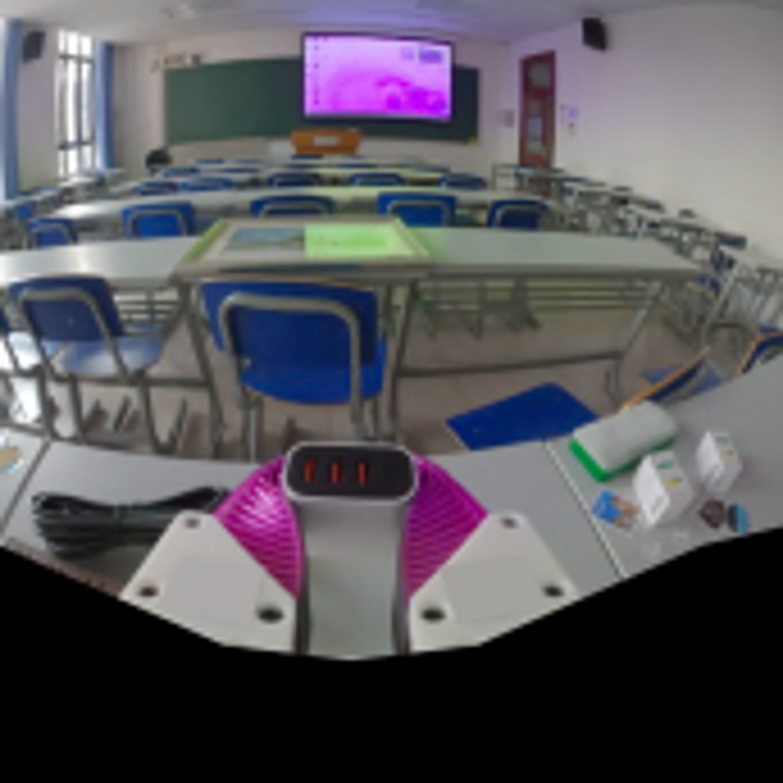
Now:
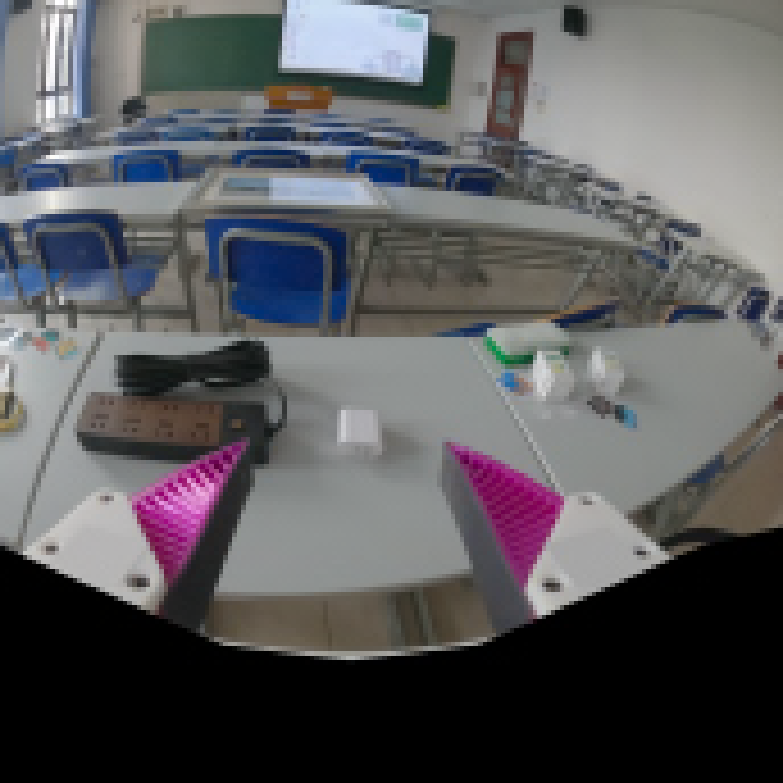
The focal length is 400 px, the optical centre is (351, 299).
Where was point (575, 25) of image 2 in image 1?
[596, 38]
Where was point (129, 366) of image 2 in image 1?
[47, 517]
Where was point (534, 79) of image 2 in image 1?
[562, 102]
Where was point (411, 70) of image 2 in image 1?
[438, 105]
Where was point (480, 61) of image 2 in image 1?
[505, 89]
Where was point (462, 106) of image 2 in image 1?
[492, 138]
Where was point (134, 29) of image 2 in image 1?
[153, 78]
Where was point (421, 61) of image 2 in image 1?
[447, 95]
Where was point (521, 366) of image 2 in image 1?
[620, 480]
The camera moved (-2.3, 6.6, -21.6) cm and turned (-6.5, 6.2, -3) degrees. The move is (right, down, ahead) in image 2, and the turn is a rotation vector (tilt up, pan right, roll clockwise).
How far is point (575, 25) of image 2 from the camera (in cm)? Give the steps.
Same point in image 1: (596, 38)
Lens distortion: too large to triangulate
Estimated depth ≈ 349.3 cm
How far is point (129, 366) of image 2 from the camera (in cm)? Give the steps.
Same point in image 1: (47, 517)
Lens distortion: too large to triangulate
Estimated depth ≈ 42.9 cm
